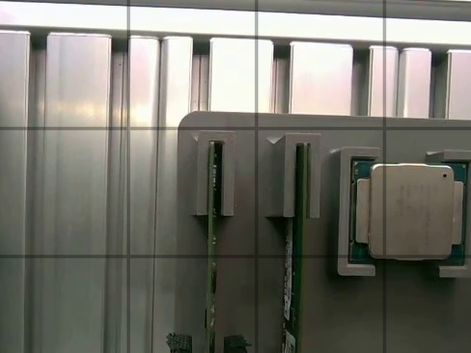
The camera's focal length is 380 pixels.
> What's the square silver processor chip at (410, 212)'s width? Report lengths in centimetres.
Approx. 3.8 cm.
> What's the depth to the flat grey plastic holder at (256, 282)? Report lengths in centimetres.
Approx. 18.1 cm.
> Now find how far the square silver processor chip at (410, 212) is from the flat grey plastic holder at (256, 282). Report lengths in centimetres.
Approx. 7.6 cm.
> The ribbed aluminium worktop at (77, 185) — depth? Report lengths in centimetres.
Approx. 18.6 cm.
